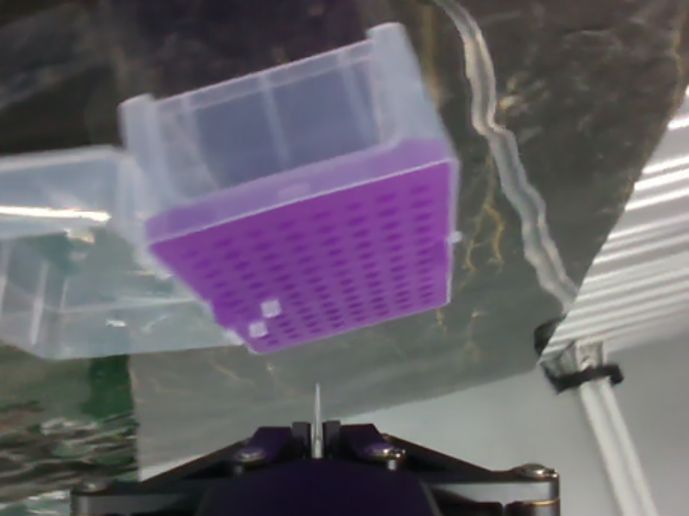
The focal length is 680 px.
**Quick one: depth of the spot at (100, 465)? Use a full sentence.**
The z-distance from the camera to the spot at (100, 465) is 634 millimeters.

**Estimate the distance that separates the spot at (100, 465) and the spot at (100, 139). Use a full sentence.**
Measured point to point, the spot at (100, 465) and the spot at (100, 139) are 519 millimeters apart.

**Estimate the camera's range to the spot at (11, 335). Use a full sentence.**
Seen from the camera, the spot at (11, 335) lies at a depth of 257 millimeters.

